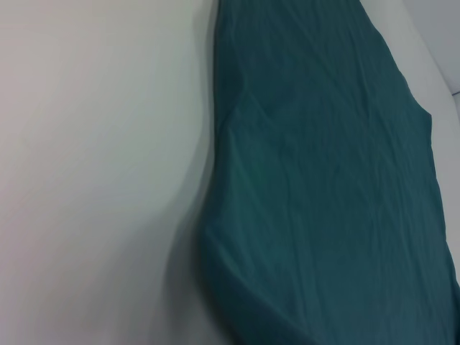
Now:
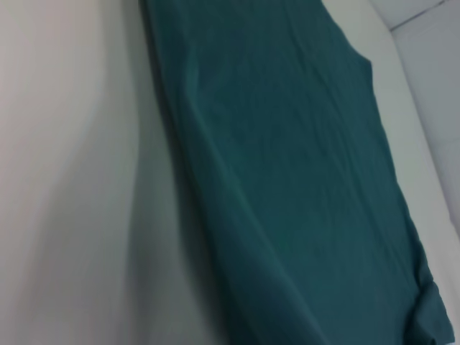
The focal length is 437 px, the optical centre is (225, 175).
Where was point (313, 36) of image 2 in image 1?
[378, 82]
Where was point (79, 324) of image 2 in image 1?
out of view
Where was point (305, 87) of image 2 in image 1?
[366, 131]
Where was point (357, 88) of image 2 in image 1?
[416, 140]
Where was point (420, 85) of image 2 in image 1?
out of view
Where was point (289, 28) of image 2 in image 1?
[357, 72]
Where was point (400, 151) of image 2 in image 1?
[451, 210]
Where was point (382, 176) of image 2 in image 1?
[432, 233]
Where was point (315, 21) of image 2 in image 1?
[381, 69]
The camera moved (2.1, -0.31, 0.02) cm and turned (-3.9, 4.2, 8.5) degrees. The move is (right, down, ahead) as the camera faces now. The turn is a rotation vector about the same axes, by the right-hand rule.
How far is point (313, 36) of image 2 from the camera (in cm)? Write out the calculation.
Match in image 1: (378, 82)
Lens distortion: small
Corrected for the turn = (378, 82) rotated by (3.9, -4.2, -8.5) degrees = (328, 34)
Parallax in x = 328 - 313 = 15 px
Pixels from centre = 328 - 225 = 103 px
Depth = (focal length * move right - pixels from centre * move ahead) / parallax = (437 * 2.1 - 103 * 0.02) / 15 = (917.7 - 2.06) / 15 = 915.64 / 15 = 61.0 cm
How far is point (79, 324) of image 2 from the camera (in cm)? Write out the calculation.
Match in image 1: out of view, so can't triangulate
Depth by eye ~ 18.8 cm
